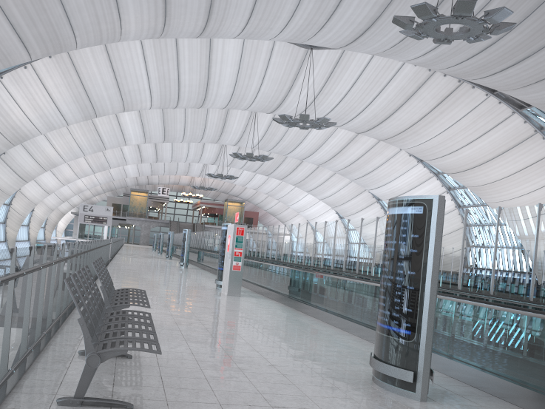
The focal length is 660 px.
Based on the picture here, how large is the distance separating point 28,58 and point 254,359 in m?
26.5

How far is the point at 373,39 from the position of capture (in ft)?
107

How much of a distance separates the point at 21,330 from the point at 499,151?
47.1 metres

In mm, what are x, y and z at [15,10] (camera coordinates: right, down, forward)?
(-10016, -7558, 25502)

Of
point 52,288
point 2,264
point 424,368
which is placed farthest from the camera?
point 52,288

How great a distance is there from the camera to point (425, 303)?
6021mm

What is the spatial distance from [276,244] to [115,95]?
2471 centimetres

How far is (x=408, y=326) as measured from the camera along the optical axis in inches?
241

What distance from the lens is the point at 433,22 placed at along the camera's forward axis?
22173mm

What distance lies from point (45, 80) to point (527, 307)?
125 ft

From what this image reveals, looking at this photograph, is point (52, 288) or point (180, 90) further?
point (180, 90)

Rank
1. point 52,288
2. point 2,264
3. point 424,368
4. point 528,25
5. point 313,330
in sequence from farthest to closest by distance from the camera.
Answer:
1. point 528,25
2. point 313,330
3. point 52,288
4. point 424,368
5. point 2,264

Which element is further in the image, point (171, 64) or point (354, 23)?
point (171, 64)

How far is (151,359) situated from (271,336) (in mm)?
2982

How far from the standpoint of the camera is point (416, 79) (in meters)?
44.5

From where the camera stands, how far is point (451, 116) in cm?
4713

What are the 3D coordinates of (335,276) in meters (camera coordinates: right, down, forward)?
(1.16, 1.34, 12.16)

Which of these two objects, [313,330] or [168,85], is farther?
[168,85]

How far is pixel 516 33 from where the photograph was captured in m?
30.1

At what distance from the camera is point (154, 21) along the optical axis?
29394mm

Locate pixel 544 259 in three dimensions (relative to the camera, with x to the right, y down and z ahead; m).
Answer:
(3.55, 0.72, 8.74)

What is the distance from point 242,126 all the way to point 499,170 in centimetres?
2435

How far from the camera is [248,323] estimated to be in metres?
10.7
